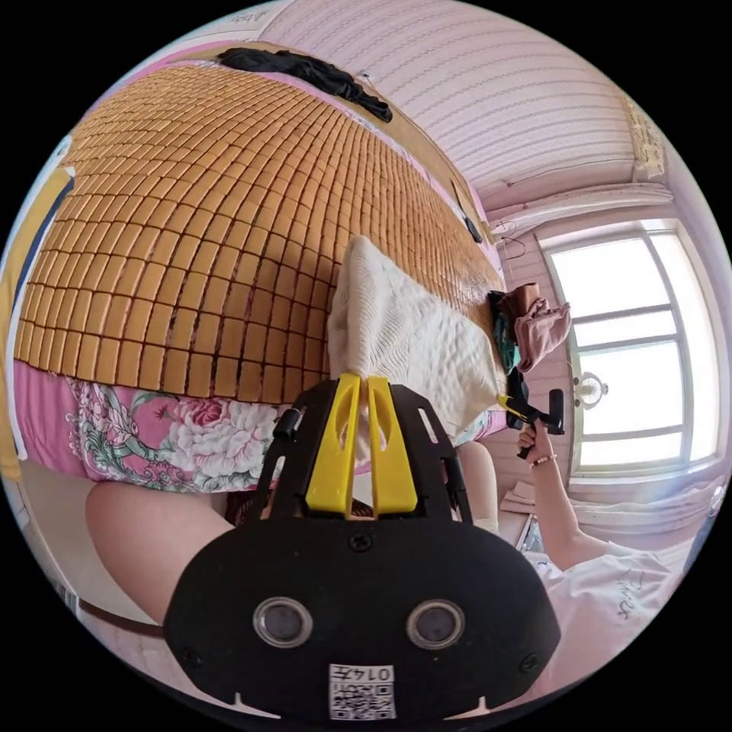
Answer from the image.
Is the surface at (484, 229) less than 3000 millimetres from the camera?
yep
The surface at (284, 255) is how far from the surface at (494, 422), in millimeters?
907 millimetres
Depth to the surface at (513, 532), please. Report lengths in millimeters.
1092 millimetres
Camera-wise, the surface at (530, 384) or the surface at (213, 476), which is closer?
the surface at (213, 476)
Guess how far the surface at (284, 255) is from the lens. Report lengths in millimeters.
252 millimetres
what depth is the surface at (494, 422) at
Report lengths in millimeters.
788 millimetres
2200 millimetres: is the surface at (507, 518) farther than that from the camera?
nope
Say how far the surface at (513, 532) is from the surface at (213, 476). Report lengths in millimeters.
1860 millimetres
